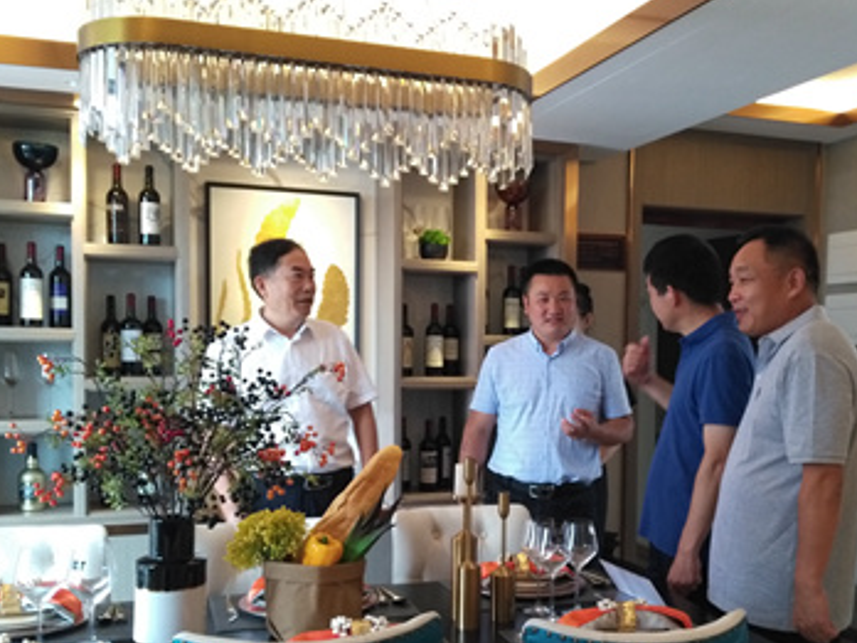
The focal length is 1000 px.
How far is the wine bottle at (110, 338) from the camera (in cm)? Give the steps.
Endpoints: (109, 294), (109, 373)
Actual size ≈ 30.0 cm
Size in the image = 373 − 294 = 79 px
Distance = focal length × actual size / size in the image = 1000 × 30.0 / 79 = 379.7 cm
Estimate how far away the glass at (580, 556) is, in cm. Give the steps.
Endpoints: (563, 522), (578, 607)
Actual size ≈ 20.4 cm
Size in the image = √((578 − 563)² + (607 − 522)²) = 86 px
Distance = focal length × actual size / size in the image = 1000 × 20.4 / 86 = 237.2 cm
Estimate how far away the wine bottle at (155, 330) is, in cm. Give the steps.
Endpoints: (154, 295), (154, 375)
Actual size ≈ 31.4 cm
Size in the image = 375 − 295 = 80 px
Distance = focal length × actual size / size in the image = 1000 × 31.4 / 80 = 392.5 cm
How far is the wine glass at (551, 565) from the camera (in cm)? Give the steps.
Endpoints: (528, 520), (554, 620)
Actual size ≈ 23.5 cm
Size in the image = √((554 − 528)² + (620 − 520)²) = 103 px
Distance = focal length × actual size / size in the image = 1000 × 23.5 / 103 = 228.2 cm
